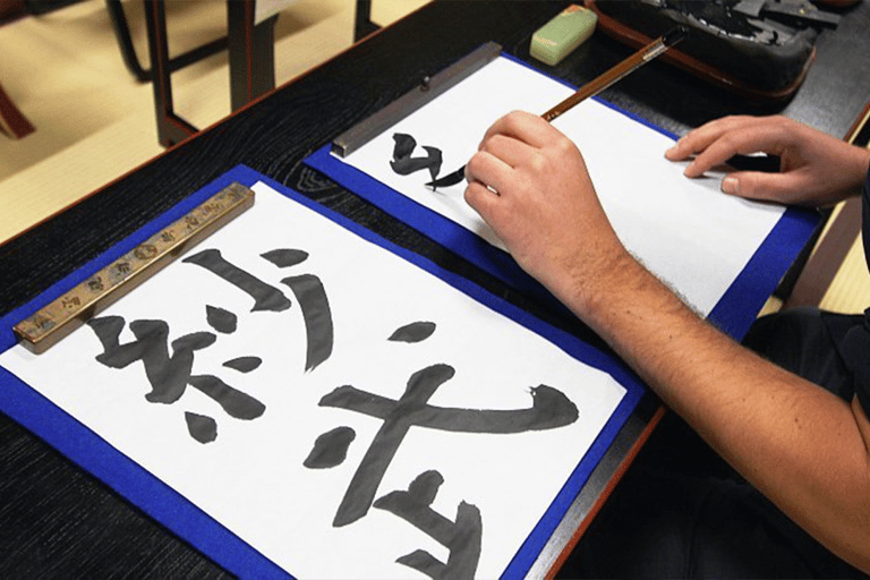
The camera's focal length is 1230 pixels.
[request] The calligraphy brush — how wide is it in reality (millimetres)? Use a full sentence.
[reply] The calligraphy brush is roughly 12 mm across.
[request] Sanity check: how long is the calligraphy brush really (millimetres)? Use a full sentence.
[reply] The estimate for the length of the calligraphy brush is 241 mm.
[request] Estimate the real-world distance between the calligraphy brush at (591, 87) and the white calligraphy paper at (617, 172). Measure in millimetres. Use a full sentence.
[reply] The direct distance between the calligraphy brush at (591, 87) and the white calligraphy paper at (617, 172) works out to 69 mm.
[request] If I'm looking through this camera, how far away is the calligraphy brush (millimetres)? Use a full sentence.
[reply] From where the picture was taken, the calligraphy brush is about 952 mm away.
